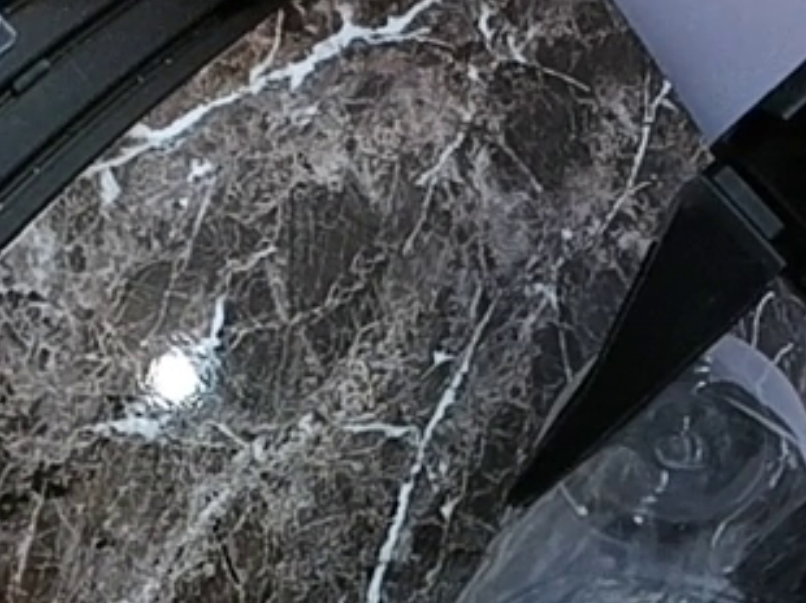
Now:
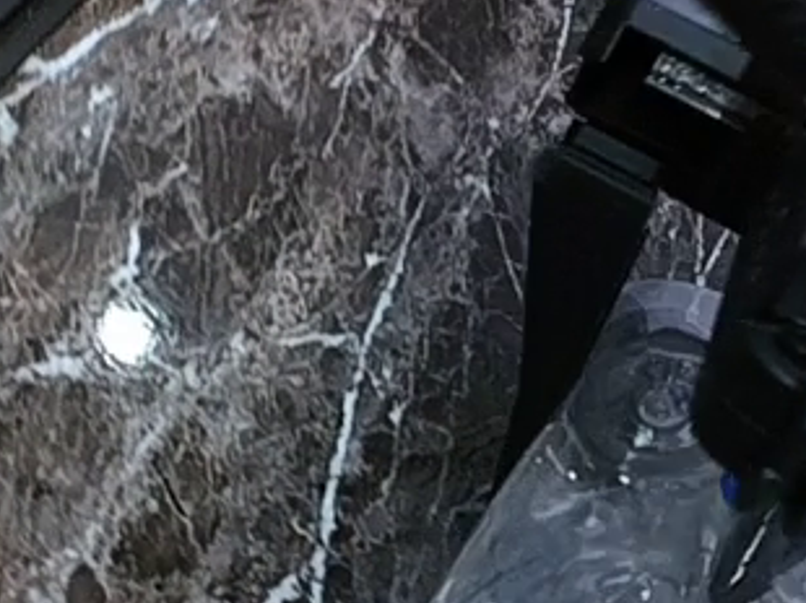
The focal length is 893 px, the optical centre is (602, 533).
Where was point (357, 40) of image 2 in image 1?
[446, 141]
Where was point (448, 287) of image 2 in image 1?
[509, 390]
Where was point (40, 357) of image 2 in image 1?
[118, 414]
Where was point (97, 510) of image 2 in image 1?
[156, 567]
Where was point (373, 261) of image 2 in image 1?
[440, 358]
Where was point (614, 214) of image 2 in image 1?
moved
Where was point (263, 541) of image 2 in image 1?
out of view
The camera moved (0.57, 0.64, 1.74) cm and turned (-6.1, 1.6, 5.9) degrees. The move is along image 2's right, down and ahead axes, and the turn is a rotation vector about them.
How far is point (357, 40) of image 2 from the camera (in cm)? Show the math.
Same point in image 1: (446, 141)
Lens distortion: too large to triangulate
Estimated depth ≈ 37.1 cm
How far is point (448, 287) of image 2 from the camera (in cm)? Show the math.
Same point in image 1: (509, 390)
Lens distortion: too large to triangulate
Estimated depth ≈ 41.2 cm
